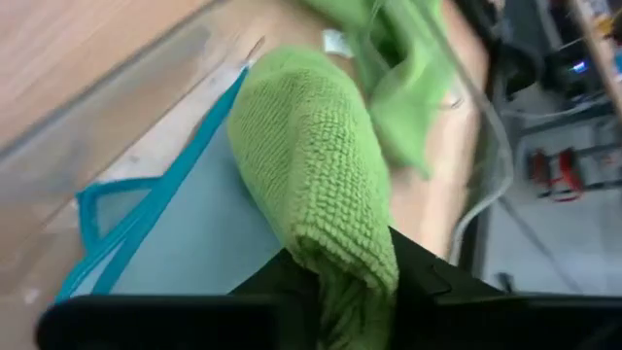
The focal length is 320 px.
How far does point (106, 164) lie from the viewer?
0.15m

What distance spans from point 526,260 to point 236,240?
290.8 cm

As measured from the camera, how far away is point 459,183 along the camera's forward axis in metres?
0.36

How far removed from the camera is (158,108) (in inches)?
6.83

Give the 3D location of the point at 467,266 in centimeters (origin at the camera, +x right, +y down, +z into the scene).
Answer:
(15.7, 9.1, 31.6)

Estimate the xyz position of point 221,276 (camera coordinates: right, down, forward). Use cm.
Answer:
(-5.1, 5.6, 17.4)

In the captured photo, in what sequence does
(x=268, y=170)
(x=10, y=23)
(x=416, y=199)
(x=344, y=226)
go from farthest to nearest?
1. (x=416, y=199)
2. (x=10, y=23)
3. (x=268, y=170)
4. (x=344, y=226)

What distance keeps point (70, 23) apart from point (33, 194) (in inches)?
3.42

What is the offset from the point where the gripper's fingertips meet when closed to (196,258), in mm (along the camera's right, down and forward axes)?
(-73, 25, 59)

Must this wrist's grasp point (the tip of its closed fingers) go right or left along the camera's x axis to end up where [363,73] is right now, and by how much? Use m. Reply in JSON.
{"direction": "right", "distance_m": 0.036}

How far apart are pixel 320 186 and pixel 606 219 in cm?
546.9

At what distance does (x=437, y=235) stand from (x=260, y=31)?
0.808ft

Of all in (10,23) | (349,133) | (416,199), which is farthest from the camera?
(416,199)

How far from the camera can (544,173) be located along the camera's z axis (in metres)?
2.76

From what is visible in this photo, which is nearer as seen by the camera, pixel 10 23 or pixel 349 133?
pixel 349 133

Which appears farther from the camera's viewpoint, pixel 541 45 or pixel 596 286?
pixel 596 286

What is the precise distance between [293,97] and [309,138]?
28 mm

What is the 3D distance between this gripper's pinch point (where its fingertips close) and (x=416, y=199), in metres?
0.21

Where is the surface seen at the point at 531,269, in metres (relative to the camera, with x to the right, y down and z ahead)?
(1.726, 0.735, 2.454)

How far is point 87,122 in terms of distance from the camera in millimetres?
152

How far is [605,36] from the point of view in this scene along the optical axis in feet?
6.00

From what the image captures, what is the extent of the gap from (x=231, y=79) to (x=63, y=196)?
0.375 feet

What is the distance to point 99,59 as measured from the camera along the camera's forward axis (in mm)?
160

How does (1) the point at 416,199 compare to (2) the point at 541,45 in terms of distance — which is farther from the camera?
(2) the point at 541,45

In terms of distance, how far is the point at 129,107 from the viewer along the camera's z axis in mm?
164

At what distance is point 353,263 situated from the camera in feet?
0.22

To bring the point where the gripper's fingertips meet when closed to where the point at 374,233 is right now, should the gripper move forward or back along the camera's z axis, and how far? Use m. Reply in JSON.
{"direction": "back", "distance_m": 0.036}
